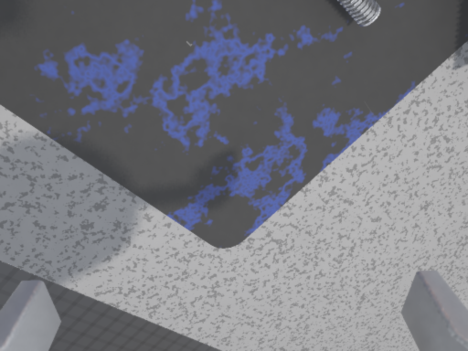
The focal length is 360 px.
Is point (79, 237) on the gripper's right or left side?
left
Is point (379, 276) on the gripper's right or left side?
right
Is point (2, 141) on the gripper's right or left side?
left
What's the range from the camera to point (379, 276)? Measure in mm. Digits only.
293
How far in front of the tool tip does point (79, 237) sit along the approach axis, ignoring sideways offset? Measure in mm. Digits only.
83
